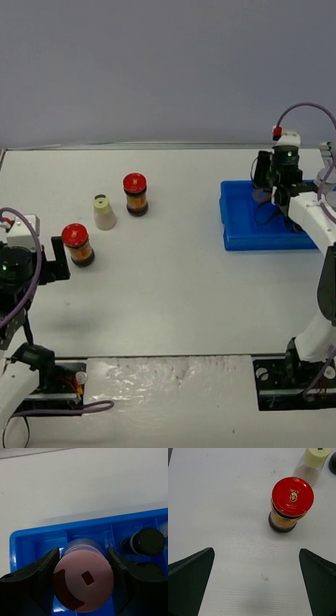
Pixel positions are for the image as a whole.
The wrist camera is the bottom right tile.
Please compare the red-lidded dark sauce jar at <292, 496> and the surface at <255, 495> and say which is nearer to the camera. The red-lidded dark sauce jar at <292, 496>.
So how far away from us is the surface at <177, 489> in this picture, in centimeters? 38.3 centimeters.
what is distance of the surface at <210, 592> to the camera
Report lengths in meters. 0.318 meters.
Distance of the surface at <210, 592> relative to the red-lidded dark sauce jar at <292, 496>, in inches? 10.3 inches.
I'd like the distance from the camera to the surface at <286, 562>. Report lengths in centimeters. 32.2 centimeters.
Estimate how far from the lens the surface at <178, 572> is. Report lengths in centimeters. 8.6 centimeters.
